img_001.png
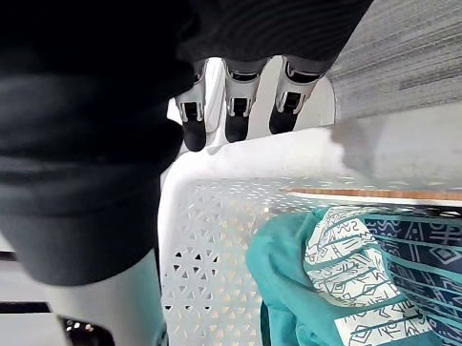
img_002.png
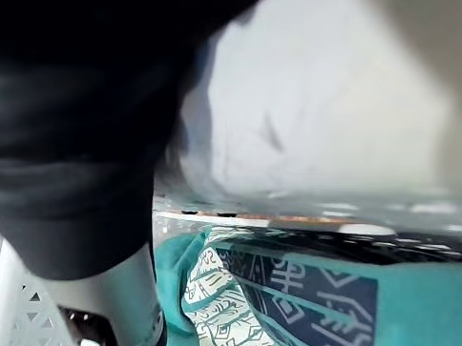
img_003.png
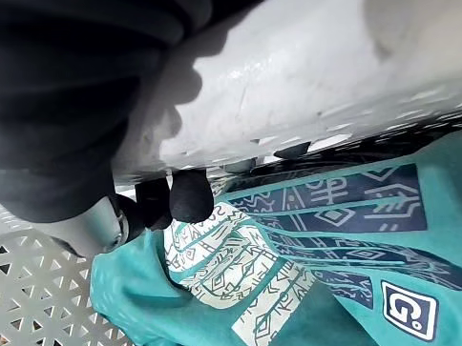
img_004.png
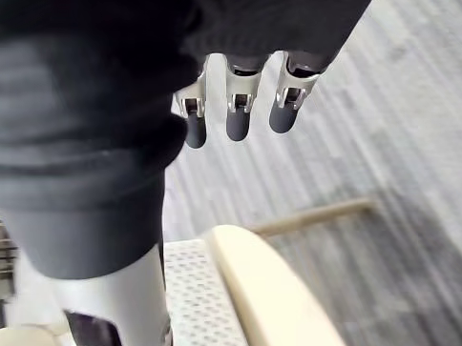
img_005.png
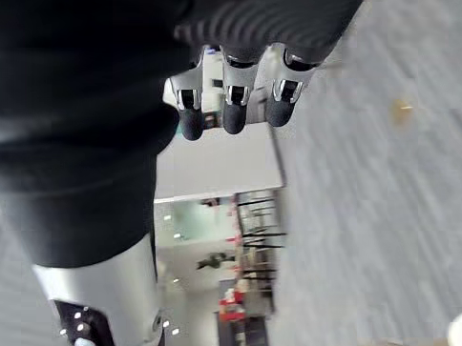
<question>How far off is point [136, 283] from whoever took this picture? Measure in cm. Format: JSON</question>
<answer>{"estimate_cm": 16.0}</answer>
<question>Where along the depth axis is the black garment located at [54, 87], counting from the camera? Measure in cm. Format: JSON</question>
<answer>{"estimate_cm": 5.1}</answer>
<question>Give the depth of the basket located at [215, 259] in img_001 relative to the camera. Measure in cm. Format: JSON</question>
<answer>{"estimate_cm": 23.4}</answer>
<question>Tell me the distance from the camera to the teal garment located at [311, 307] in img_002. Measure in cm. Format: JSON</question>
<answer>{"estimate_cm": 8.1}</answer>
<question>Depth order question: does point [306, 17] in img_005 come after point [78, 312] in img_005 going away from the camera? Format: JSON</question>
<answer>{"estimate": false}</answer>
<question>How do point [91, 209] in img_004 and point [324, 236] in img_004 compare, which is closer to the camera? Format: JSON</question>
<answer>{"estimate": "point [91, 209] in img_004"}</answer>
